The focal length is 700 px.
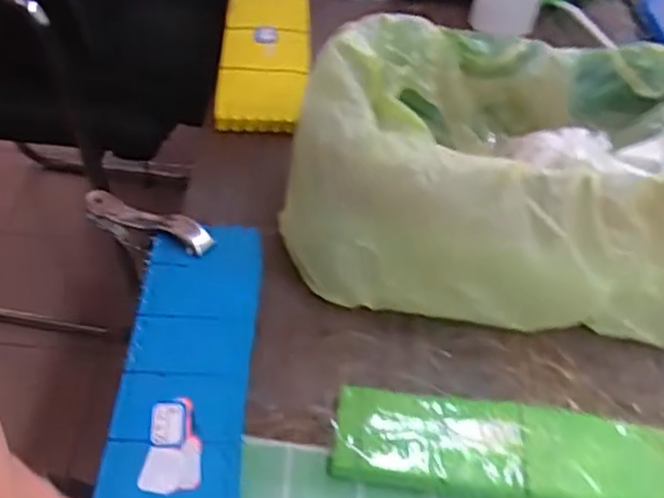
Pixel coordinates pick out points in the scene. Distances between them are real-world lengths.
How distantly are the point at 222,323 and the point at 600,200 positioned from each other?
0.724ft

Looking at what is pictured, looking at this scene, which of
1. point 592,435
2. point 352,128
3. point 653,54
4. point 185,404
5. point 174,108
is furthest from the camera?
point 174,108

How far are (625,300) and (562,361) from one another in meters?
0.051

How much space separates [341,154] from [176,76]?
0.698 metres

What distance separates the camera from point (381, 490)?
13.77 inches

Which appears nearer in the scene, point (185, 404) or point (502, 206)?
point (185, 404)

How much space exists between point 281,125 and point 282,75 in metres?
0.082

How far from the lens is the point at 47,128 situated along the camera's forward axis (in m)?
1.066

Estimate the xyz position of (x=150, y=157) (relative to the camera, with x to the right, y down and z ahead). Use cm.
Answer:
(-29.1, -14.5, 111.4)

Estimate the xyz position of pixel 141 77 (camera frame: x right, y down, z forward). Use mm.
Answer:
(-280, -248, 1025)

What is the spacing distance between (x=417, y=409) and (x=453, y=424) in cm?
2.0

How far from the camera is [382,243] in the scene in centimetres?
41.2

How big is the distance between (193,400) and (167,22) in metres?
0.727

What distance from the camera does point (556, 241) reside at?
1.329 ft

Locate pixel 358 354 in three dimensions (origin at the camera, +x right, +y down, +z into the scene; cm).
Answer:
(1.5, 6.4, 42.0)

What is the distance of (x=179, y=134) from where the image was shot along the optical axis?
1.057m

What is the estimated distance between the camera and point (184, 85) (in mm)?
1051

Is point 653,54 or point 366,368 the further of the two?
point 653,54

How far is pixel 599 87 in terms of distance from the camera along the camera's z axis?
0.491 m

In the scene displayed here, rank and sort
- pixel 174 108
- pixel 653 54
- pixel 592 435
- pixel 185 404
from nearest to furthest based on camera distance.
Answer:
pixel 185 404 < pixel 592 435 < pixel 653 54 < pixel 174 108

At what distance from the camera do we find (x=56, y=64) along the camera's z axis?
0.983m

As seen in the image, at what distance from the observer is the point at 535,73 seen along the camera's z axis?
1.582 feet

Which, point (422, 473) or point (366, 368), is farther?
point (366, 368)
